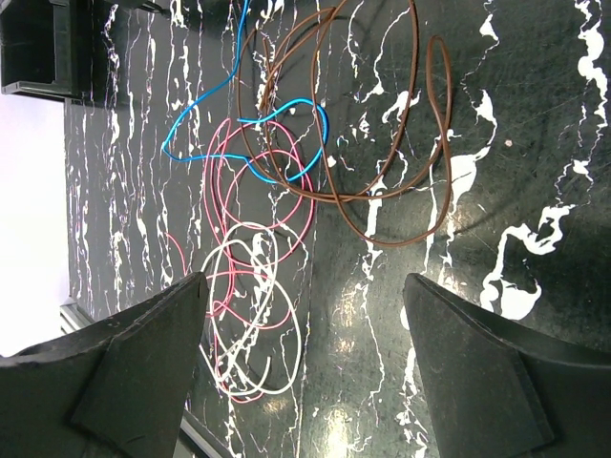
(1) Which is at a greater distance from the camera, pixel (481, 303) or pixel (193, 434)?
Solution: Pixel (193, 434).
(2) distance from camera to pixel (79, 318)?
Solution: Around 66cm.
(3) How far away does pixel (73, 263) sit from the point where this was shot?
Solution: Around 64cm.
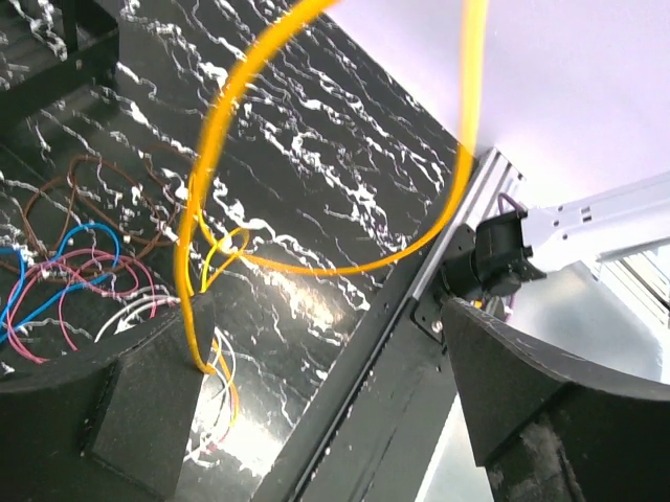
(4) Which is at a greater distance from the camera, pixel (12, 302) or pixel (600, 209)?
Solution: Pixel (600, 209).
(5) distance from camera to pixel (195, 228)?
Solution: Around 45cm.
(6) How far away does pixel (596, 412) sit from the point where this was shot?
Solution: Around 6cm.
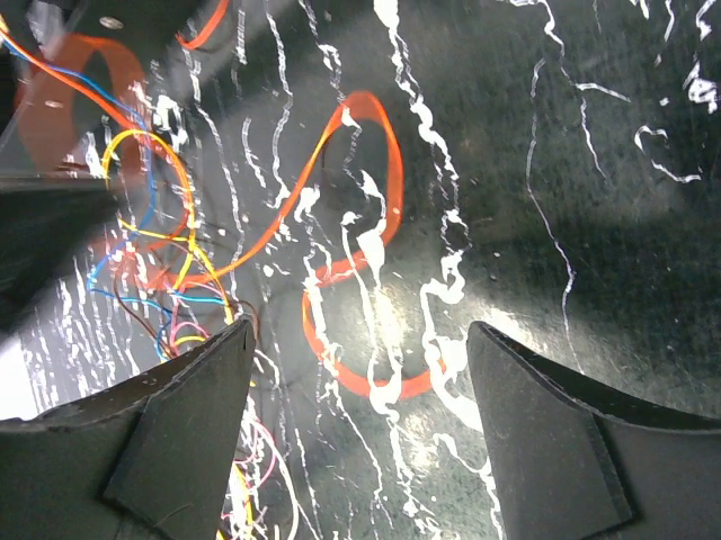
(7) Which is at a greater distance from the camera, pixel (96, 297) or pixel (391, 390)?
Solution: Pixel (96, 297).
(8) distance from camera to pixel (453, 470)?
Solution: Around 20cm.
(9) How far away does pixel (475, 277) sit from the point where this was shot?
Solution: Around 18cm.
